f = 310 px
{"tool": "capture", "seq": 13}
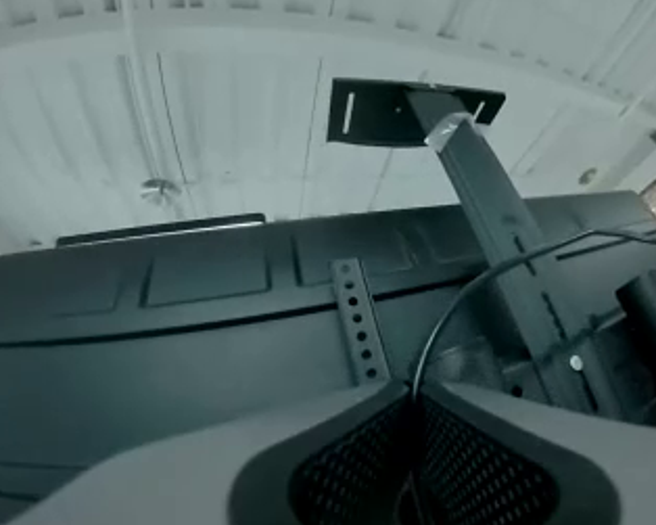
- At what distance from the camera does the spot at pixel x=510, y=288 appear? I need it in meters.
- 0.221 m
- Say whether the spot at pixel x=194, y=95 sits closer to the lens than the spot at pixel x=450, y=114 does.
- no
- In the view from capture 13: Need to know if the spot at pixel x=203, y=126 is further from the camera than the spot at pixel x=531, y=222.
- yes
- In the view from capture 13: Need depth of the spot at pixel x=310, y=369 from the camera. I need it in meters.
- 0.270 m
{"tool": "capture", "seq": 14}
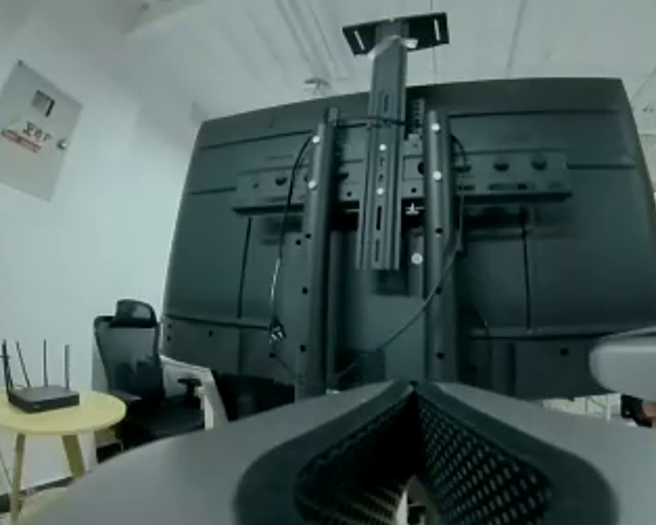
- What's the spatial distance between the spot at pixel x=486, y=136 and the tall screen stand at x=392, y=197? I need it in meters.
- 0.250 m
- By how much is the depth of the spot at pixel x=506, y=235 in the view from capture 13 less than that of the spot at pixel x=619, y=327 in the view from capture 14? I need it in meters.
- 0.145 m
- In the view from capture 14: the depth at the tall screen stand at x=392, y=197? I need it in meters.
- 0.517 m
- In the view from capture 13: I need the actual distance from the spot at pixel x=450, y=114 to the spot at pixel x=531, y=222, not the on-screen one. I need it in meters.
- 0.148 m
